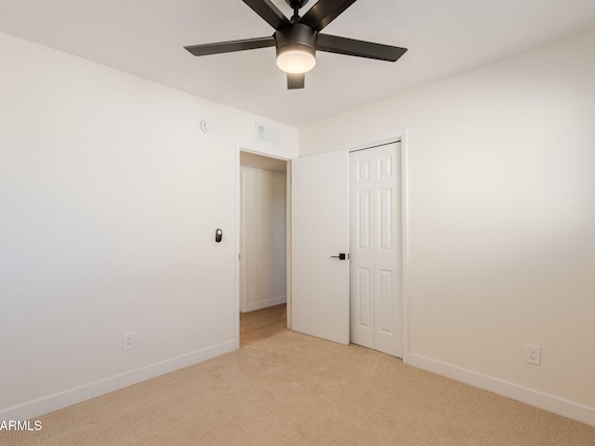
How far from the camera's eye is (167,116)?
8.63 ft

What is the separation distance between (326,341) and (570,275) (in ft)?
7.12

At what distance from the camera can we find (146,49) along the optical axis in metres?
2.09

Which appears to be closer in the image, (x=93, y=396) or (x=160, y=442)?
(x=160, y=442)

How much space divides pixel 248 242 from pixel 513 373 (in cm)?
352

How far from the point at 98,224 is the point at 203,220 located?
853 mm

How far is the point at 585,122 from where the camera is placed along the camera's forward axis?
189 cm

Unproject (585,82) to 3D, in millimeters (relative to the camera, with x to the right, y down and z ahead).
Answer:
(1832, -892, 1900)

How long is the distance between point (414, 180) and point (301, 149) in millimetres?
1505

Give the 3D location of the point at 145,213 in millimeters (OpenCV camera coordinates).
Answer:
(-1253, -82, 2494)

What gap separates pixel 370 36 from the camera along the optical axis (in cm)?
196

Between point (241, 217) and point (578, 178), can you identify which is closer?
point (578, 178)

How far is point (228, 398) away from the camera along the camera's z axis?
7.06 feet

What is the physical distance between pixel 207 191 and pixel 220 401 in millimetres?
1771

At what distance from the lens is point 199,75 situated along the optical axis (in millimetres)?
2447

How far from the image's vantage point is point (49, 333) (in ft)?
6.69

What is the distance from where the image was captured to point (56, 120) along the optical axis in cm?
209

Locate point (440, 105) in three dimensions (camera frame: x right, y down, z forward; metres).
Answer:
(1.21, -0.99, 2.53)

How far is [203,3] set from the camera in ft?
5.43

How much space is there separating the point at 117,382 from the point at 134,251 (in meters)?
0.99

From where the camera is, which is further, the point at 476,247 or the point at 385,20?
the point at 476,247

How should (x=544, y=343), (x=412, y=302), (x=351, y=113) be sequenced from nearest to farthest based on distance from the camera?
(x=544, y=343) → (x=412, y=302) → (x=351, y=113)

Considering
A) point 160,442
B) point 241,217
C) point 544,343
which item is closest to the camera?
point 160,442
